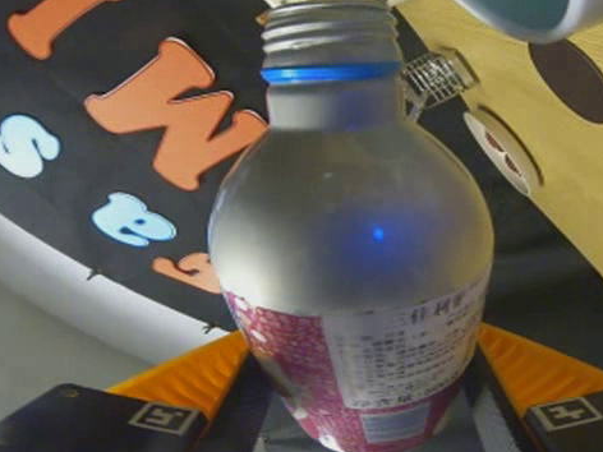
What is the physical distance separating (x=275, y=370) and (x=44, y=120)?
909mm

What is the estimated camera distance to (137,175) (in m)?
0.883

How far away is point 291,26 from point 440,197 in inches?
2.01

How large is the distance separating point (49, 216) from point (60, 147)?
0.242 meters

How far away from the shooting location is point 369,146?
8.2 centimetres

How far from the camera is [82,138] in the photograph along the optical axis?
2.639 feet

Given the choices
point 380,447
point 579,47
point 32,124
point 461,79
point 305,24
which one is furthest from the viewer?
point 32,124

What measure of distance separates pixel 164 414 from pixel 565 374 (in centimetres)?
10.1

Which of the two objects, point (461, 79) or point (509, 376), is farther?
point (461, 79)

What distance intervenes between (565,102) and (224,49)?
0.609 metres

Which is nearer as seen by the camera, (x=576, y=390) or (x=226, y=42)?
(x=576, y=390)

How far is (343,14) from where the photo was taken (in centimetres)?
7.4

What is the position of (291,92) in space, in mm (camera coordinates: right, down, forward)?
(-2, -31, 82)

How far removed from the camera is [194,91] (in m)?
0.758

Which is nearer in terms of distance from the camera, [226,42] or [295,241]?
[295,241]

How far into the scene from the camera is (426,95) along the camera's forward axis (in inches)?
22.96

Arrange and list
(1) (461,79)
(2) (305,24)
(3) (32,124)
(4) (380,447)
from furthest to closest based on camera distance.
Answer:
(3) (32,124), (1) (461,79), (4) (380,447), (2) (305,24)

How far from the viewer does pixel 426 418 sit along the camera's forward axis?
11.6 centimetres

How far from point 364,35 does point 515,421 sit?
4.08 inches

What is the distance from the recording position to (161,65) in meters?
0.713

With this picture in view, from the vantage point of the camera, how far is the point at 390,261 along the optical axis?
0.260ft

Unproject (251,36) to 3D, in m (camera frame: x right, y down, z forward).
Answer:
(-0.101, -0.392, 0.688)

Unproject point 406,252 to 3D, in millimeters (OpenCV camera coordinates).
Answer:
(20, 6, 79)
